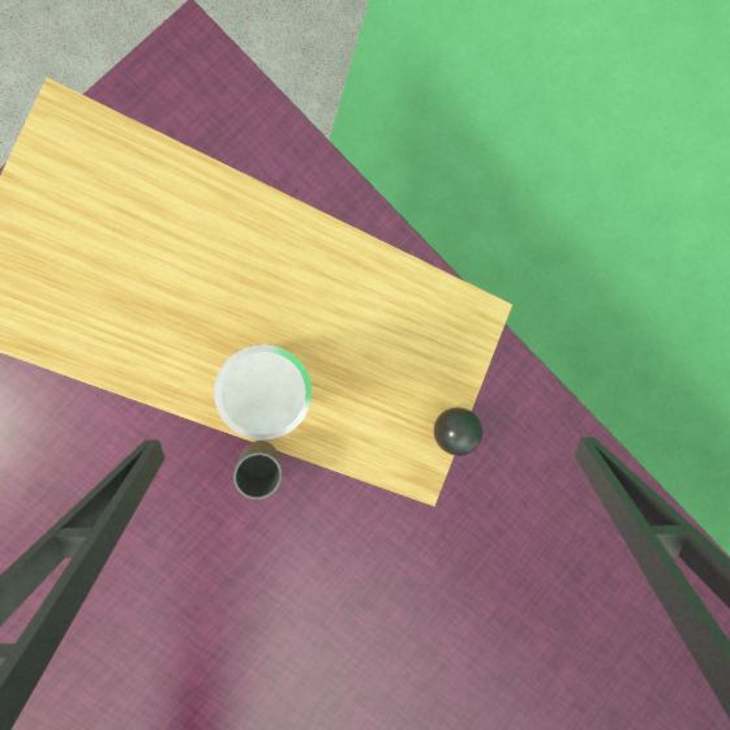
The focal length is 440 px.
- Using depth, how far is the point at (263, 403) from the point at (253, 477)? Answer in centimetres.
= 14.9
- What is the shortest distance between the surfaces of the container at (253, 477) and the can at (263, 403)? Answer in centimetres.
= 2.5
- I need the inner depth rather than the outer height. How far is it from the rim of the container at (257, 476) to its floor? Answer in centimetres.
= 4.6
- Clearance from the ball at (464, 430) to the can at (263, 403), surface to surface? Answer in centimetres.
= 12.4
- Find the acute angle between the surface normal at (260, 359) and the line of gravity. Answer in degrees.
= 2
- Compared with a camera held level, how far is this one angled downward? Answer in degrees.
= 77
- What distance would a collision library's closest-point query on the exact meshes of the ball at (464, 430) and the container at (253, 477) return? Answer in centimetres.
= 13.4
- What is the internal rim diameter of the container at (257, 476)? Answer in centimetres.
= 3.1
